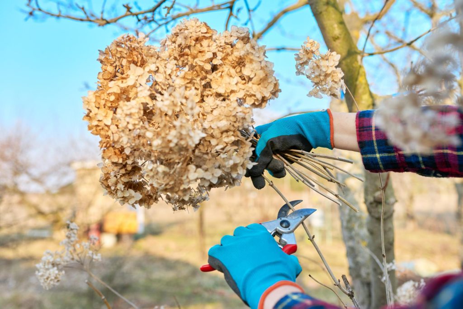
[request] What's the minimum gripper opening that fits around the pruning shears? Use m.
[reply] 0.060 m
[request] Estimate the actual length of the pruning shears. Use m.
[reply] 0.198 m
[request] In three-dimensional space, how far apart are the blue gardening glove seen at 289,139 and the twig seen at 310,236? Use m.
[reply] 0.158 m
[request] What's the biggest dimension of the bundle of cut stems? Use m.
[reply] 0.226 m
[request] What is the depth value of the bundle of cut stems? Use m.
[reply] 0.816 m
